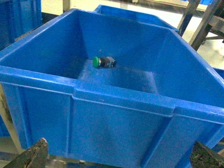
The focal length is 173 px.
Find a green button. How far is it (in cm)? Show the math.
Position in the image: (104, 62)
Edge pixels: (92, 62), (115, 62)
Span in pixels = 115 − 92 = 23 px
Actual span ≈ 8.1 cm
Depth = focal length × actual span / span in pixels = 173 × 8.1 / 23 = 60.9 cm
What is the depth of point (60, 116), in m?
0.23
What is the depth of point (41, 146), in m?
0.09
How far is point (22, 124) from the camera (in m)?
0.25
